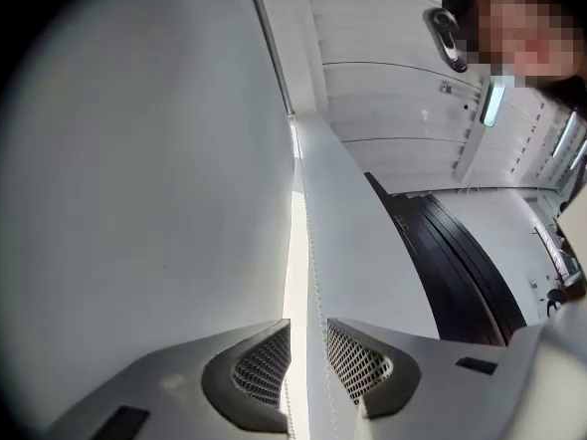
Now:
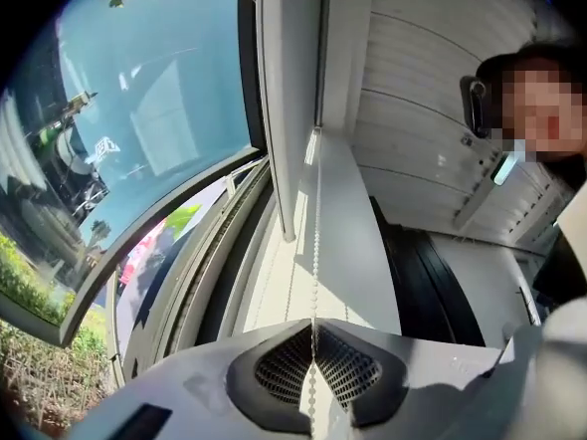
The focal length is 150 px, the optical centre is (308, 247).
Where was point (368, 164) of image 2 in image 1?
[352, 138]
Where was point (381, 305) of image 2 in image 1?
[406, 289]
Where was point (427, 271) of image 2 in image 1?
[440, 233]
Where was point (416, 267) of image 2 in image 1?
[429, 233]
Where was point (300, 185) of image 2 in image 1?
[290, 181]
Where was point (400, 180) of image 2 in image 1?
[389, 146]
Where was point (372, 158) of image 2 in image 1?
[355, 131]
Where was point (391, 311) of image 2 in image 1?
[417, 292]
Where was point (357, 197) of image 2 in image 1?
[352, 178]
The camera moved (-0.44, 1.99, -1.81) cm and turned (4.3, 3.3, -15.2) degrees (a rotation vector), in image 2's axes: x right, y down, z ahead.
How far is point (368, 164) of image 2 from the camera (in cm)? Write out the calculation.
In image 1: (352, 138)
Lens distortion: too large to triangulate
Estimated depth ≈ 133.2 cm
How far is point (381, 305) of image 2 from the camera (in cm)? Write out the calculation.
In image 1: (406, 289)
Lens distortion: too large to triangulate
Estimated depth ≈ 21.6 cm
